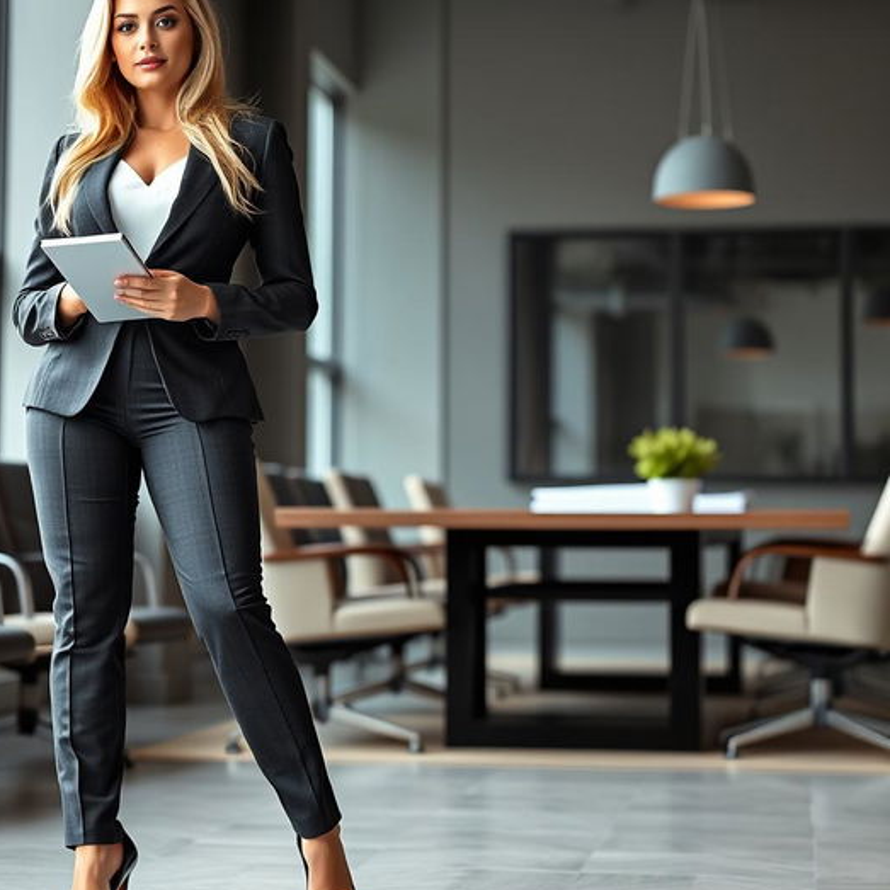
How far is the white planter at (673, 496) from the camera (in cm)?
575.0
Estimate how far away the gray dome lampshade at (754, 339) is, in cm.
1052.3
